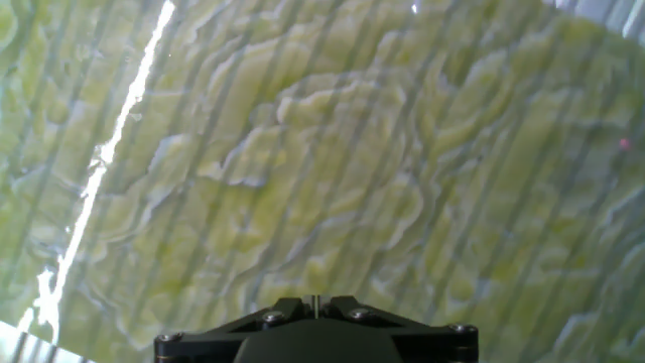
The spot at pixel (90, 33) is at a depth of 0.525 m.
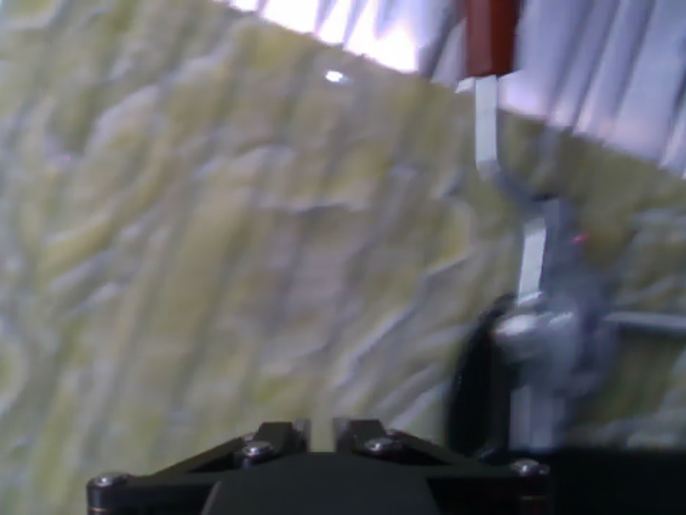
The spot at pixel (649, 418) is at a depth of 0.424 m.
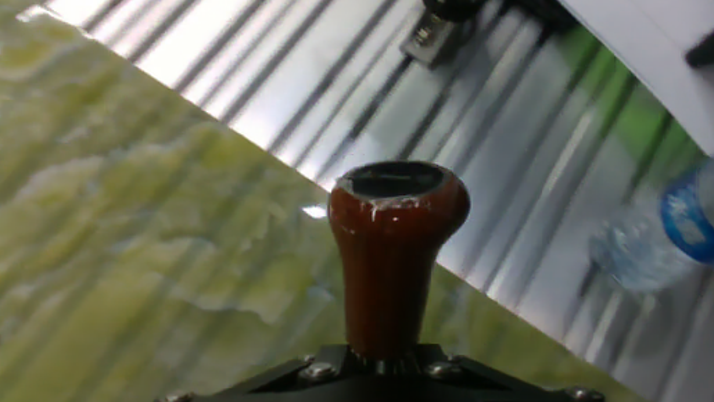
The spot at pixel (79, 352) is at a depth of 0.387 m.
